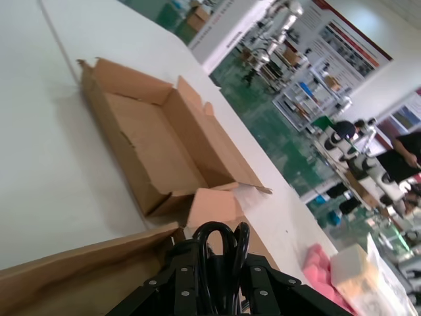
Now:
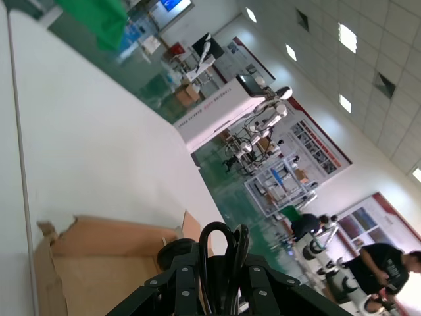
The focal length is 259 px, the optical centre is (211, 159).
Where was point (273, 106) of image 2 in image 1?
[287, 5]
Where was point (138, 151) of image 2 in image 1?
[141, 49]
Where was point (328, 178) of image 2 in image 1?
[364, 80]
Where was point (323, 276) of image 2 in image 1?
[345, 162]
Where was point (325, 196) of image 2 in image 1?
[361, 101]
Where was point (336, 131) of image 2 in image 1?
[372, 26]
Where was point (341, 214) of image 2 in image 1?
[379, 117]
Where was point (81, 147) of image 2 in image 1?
[94, 41]
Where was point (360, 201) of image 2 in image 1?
[402, 100]
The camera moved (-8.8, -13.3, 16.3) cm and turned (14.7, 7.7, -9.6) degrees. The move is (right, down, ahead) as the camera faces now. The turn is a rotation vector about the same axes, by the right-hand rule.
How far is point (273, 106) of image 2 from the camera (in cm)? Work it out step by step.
Same point in image 1: (287, 5)
Lens distortion: small
Corrected for the turn = (287, 5) rotated by (-14.7, -7.7, 9.6) degrees = (261, 97)
Parallax in x = 261 - 273 = -12 px
Pixels from centre = 261 - 211 = 50 px
Depth = (focal length * move right - pixels from centre * move ahead) / parallax = (259 * (-8.8) - 50 * 16.3) / (-12) = (-2279.2 - 815) / (-12) = -3094.2 / (-12) = 257.8 cm
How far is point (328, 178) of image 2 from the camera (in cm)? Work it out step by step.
Same point in image 1: (364, 80)
Lens distortion: small
Corrected for the turn = (364, 80) rotated by (-14.7, -7.7, 9.6) degrees = (321, 172)
Parallax in x = 321 - 328 = -7 px, too small to triangulate
Estimated depth: about 661.1 cm
